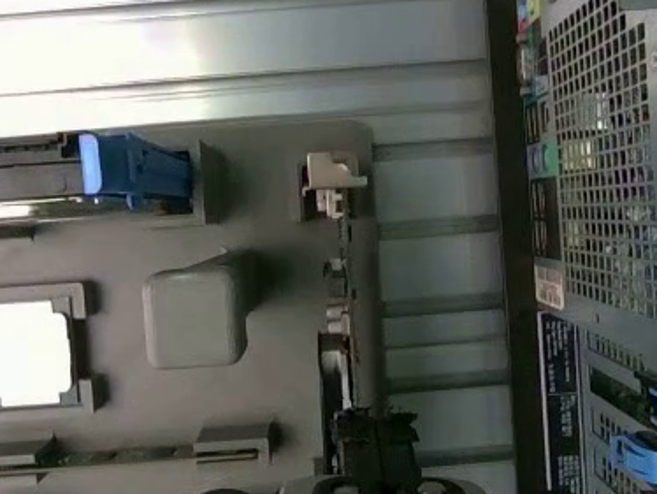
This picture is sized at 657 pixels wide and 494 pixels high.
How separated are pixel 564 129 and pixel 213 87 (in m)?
0.17

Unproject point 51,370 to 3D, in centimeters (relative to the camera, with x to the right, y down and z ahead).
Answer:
(-13.1, 5.8, 33.0)

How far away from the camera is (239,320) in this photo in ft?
0.69

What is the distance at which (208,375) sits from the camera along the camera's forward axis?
13.71 inches

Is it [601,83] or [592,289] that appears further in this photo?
[592,289]

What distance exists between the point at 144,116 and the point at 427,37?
0.15m

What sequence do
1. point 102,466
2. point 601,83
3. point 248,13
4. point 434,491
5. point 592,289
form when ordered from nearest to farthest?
point 434,491 → point 601,83 → point 592,289 → point 102,466 → point 248,13

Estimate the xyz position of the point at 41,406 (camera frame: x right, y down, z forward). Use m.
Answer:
(-0.138, 0.077, 0.334)

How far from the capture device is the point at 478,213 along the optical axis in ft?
1.15

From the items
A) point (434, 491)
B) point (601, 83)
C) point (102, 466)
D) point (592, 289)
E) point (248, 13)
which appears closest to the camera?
point (434, 491)

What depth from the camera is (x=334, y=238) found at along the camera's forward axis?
1.137 feet

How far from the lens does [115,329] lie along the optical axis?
0.35 metres

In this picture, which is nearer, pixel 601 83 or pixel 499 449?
pixel 601 83

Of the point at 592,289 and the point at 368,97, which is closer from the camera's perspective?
the point at 592,289

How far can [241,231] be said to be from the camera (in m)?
0.35

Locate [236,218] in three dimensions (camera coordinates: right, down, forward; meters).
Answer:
(-0.046, -0.014, 0.346)

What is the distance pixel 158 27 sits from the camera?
0.35 m

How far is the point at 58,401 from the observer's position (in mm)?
333

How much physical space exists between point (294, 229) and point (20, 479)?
17.4cm

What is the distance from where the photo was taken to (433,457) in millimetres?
355

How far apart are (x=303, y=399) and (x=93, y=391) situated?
4.01 inches

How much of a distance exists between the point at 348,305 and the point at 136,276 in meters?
0.13

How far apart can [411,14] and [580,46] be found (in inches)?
4.29
